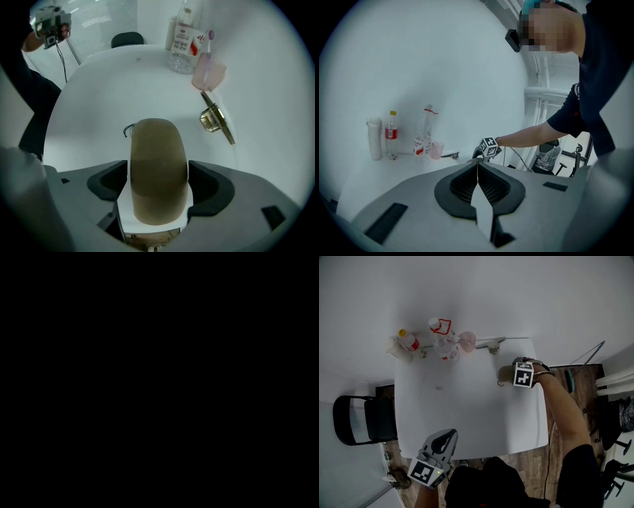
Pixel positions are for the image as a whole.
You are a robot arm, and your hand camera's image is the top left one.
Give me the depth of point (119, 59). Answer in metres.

0.393 m

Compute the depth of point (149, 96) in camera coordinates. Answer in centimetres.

29.7 cm

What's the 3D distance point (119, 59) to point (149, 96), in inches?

17.2 in

